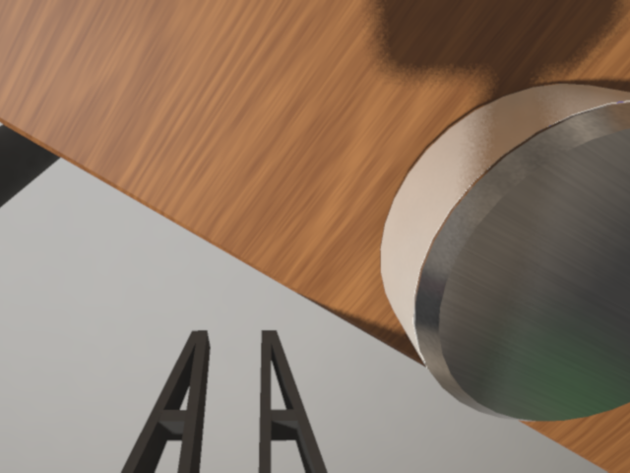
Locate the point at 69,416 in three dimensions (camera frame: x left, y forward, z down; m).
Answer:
(0.713, 1.292, 0.522)

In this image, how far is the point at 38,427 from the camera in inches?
50.79

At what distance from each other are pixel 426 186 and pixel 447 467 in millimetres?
1790

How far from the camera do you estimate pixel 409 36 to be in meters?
0.114

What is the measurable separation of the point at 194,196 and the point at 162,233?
1.047 m

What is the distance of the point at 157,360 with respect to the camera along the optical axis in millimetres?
1264

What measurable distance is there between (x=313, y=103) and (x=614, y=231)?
7.2cm

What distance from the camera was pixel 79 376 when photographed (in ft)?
4.075

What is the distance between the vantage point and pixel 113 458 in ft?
4.551

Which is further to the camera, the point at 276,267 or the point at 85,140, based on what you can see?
the point at 276,267

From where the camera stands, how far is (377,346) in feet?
4.507

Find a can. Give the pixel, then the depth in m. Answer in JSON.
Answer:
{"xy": [548, 251], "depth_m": 0.104}

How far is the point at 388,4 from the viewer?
0.361ft

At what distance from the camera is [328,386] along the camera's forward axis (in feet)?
4.619

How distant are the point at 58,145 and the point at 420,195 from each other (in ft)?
0.292

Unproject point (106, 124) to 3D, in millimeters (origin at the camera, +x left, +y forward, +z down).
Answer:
(51, 109, -27)
